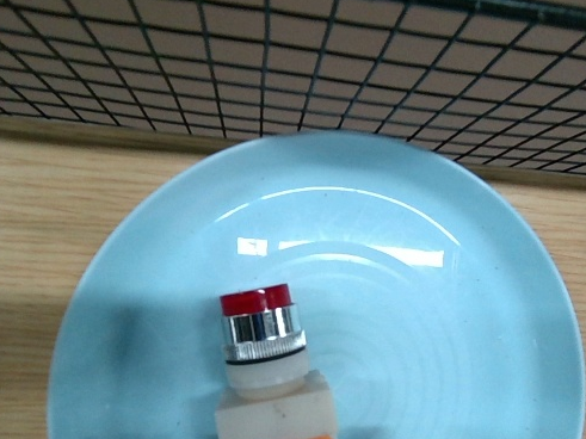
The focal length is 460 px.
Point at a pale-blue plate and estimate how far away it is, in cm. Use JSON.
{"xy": [443, 327], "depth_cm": 17.8}
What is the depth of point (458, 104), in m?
0.136
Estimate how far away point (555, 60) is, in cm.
10.8
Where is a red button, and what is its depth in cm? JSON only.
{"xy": [275, 433], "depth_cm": 14.6}
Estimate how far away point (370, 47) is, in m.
0.108
